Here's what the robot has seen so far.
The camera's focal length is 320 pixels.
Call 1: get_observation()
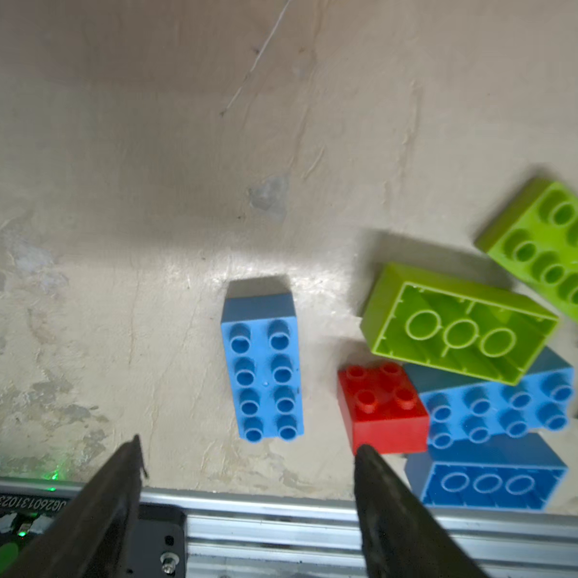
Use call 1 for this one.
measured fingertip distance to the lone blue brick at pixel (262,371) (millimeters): 50
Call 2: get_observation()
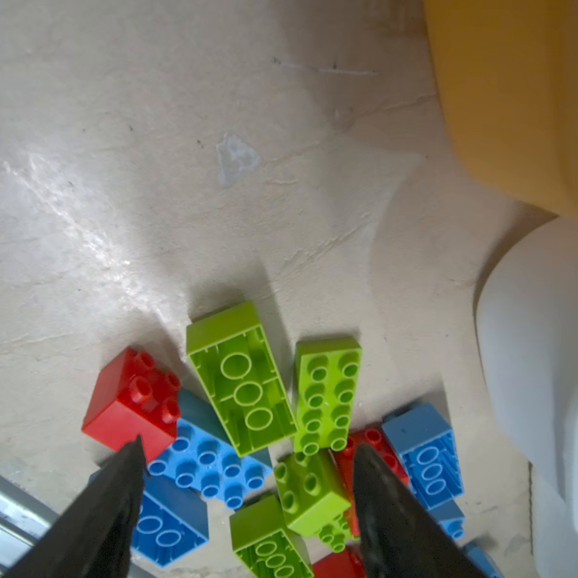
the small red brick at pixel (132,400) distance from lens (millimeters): 126
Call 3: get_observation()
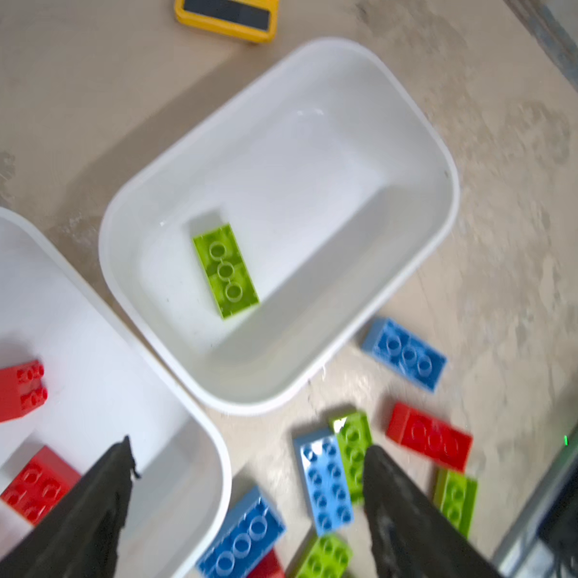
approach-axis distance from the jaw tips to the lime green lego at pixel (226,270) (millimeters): 166
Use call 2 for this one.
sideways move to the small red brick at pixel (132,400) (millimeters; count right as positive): -44
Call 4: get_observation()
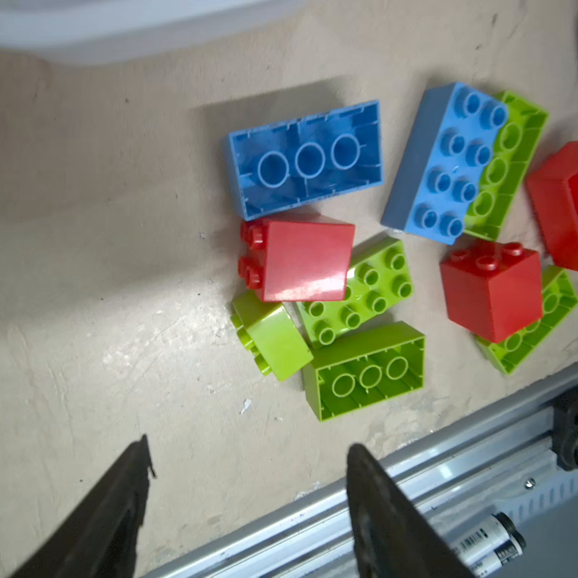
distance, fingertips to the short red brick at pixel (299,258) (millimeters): 73
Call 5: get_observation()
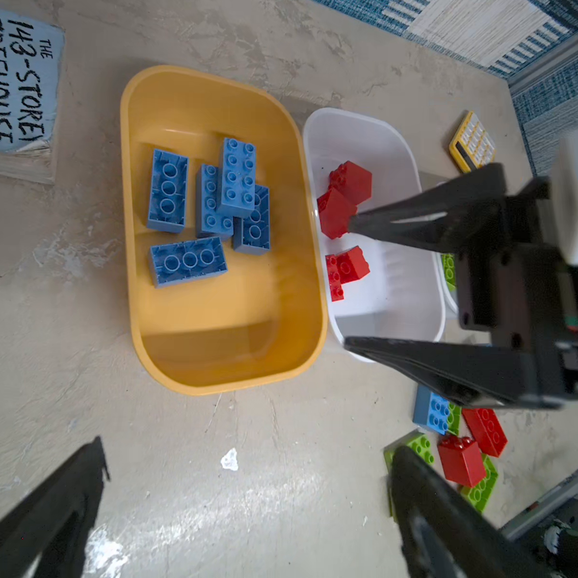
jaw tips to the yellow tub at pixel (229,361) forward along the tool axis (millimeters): 175
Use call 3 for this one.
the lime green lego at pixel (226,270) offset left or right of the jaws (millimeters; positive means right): -14
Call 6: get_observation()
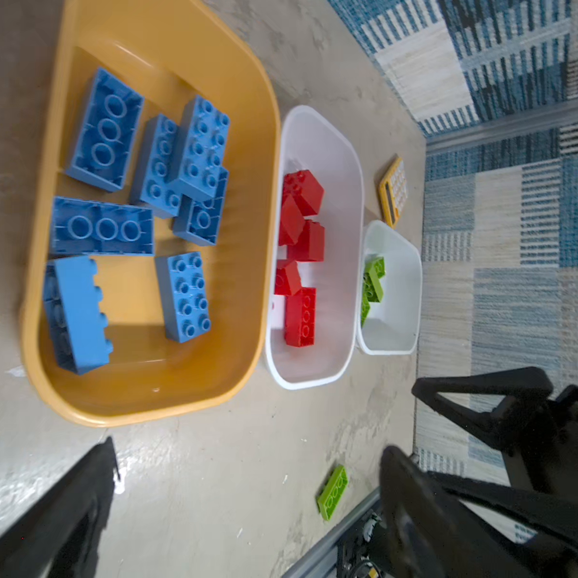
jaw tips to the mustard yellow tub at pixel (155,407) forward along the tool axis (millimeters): 79
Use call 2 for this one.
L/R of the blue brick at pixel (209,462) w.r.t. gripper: left
